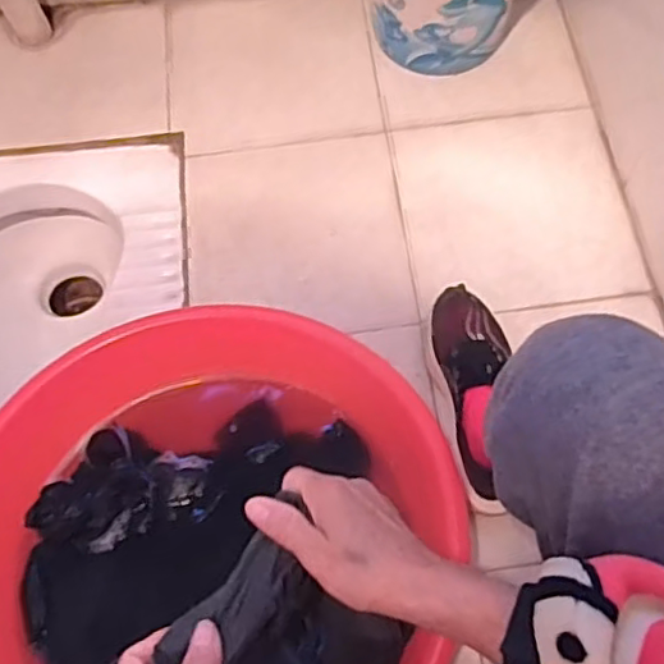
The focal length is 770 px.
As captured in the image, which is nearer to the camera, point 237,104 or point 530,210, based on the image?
point 530,210

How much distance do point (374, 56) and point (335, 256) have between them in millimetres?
371

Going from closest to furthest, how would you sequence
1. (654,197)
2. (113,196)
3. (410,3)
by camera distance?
(654,197)
(410,3)
(113,196)

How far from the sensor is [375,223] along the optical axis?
1.027 m

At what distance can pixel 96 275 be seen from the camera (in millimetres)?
1284

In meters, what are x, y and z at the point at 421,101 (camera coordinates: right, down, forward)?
(0.134, -0.341, 1.115)

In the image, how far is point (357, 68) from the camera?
3.798ft

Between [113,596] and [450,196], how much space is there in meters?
0.659

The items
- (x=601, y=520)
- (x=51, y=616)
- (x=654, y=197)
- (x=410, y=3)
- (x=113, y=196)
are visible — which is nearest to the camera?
(x=601, y=520)

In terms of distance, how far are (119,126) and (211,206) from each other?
222mm

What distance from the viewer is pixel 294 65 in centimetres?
117.4

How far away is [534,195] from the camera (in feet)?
3.408

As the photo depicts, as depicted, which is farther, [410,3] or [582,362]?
[410,3]

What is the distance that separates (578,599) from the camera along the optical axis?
1.204 ft

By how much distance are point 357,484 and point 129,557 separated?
57.0 cm

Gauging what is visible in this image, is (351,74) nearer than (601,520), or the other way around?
(601,520)

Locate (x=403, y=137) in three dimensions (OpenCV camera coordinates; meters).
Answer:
(0.104, -0.280, 1.085)

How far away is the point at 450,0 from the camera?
99.7 centimetres

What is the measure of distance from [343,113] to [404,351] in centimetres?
38.8

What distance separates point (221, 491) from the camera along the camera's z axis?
0.830m

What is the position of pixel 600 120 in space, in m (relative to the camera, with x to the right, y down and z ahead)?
(0.407, -0.320, 1.113)

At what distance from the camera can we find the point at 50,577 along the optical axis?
838 mm

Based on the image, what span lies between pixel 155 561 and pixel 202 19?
0.815 m
